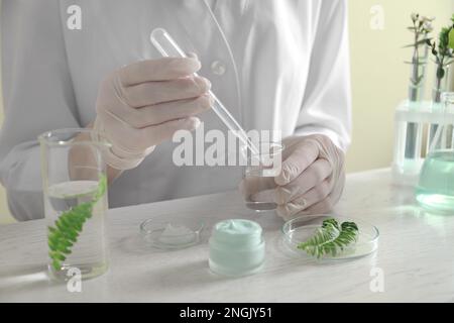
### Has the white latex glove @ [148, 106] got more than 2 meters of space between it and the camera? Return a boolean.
false

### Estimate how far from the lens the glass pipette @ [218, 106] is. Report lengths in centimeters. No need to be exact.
90 centimeters

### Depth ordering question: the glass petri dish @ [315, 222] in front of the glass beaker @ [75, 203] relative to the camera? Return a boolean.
false

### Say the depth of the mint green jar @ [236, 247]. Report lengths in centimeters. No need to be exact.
79 centimeters

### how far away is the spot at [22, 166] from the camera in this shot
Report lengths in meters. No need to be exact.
0.97 meters

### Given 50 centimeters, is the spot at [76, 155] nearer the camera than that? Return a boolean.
false

